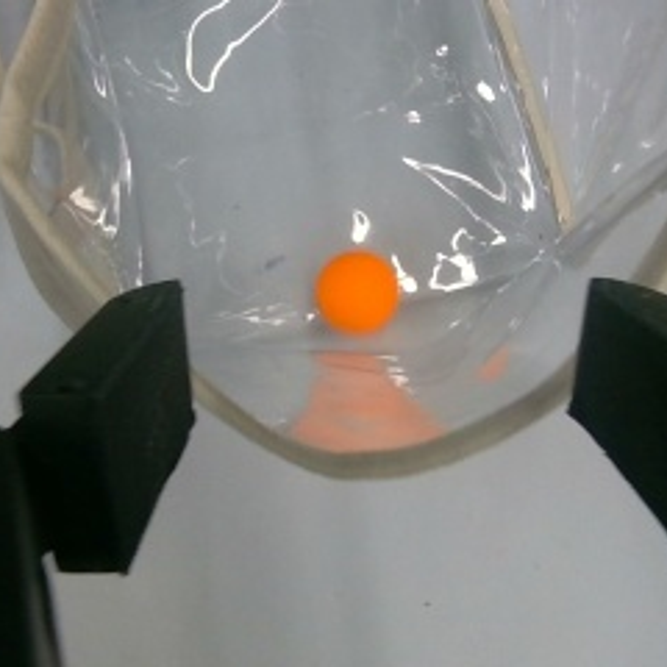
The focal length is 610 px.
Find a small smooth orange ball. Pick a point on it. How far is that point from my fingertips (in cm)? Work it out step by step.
Where the fingertips would meet: pixel (388, 379), depth ≈ 11.2 cm
Small smooth orange ball: pixel (357, 290), depth ≈ 29.0 cm
Ahead = object depth - fingertip depth = 29.0 - 11.2 = 17.8 cm
Right of the fingertips ≈ 0.0 cm
Down from the fingertips ≈ -3.0 cm
Total distance = √(ahead² + right² + down²) = √(17.8² + 0.0² + (-3.0)²) = 18.1 cm
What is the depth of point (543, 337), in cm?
31.3
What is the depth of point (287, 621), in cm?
30.3
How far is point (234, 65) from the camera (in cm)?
32.7
